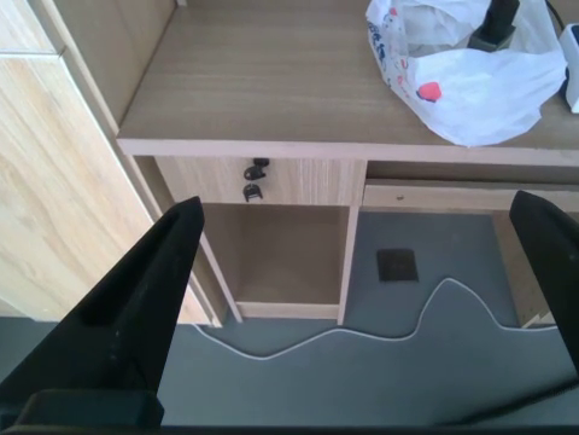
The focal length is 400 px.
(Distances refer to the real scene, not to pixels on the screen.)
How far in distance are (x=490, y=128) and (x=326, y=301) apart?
627 millimetres

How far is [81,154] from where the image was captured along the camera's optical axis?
21.17 inches

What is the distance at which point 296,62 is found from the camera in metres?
0.595

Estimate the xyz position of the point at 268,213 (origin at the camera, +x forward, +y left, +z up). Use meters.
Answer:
(1.129, 0.060, 0.008)

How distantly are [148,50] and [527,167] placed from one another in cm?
59.5

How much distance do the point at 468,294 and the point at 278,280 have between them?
0.559 m

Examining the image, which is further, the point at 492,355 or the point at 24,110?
the point at 492,355

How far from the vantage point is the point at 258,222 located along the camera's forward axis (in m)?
1.108

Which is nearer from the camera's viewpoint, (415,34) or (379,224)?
(415,34)

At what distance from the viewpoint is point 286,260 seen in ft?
3.408

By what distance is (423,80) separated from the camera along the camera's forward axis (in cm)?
43.3

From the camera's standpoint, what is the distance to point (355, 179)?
1.850ft

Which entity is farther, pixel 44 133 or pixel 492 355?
pixel 492 355

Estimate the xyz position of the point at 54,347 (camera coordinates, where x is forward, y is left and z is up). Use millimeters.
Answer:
(77, 45, -25)

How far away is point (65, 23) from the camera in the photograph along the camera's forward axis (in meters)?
0.421

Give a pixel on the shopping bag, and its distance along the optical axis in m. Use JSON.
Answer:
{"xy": [462, 67], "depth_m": 0.416}

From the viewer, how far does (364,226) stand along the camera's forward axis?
1250 millimetres

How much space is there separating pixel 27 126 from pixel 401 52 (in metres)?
0.486
